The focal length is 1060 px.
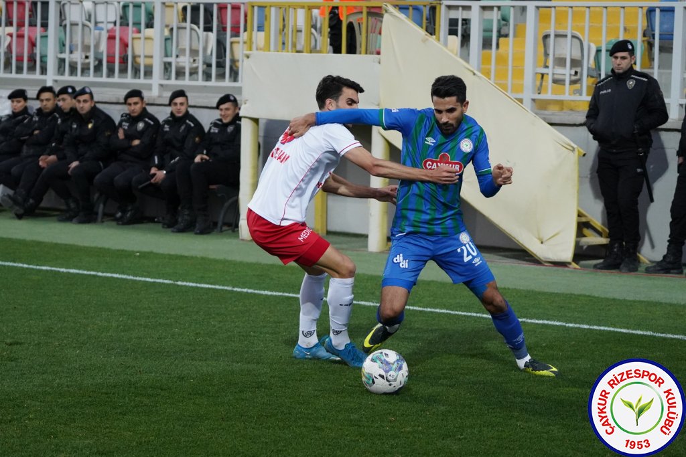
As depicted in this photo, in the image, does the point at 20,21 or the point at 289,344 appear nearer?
the point at 289,344

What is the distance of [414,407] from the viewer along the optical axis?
5.68 m

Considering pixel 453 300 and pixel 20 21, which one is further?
pixel 20 21

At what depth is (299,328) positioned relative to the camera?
6.93 m

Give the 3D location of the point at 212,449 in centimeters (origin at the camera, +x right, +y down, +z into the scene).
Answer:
(-60, 102, 488)

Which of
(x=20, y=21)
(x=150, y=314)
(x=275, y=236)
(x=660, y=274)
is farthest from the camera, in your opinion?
(x=20, y=21)

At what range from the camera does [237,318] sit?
812 cm

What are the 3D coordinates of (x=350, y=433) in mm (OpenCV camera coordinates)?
(34, 1005, 5164)

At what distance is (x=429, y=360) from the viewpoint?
684 cm

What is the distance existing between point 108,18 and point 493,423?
14321 millimetres

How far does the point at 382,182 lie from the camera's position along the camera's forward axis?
473 inches

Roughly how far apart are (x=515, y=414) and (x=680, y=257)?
574 centimetres

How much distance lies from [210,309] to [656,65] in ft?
19.0

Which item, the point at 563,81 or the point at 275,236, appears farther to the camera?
the point at 563,81

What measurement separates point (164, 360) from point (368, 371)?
143cm

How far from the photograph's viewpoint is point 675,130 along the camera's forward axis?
36.7 ft

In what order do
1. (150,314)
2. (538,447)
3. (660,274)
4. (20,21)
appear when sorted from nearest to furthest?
(538,447) < (150,314) < (660,274) < (20,21)

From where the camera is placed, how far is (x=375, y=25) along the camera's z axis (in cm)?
1243

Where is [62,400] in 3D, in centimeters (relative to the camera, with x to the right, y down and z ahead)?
(-150, 92, 565)

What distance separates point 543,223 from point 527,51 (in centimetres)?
214

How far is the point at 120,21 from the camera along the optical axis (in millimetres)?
16578

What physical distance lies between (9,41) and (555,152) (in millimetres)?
10180

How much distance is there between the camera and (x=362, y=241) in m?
13.2
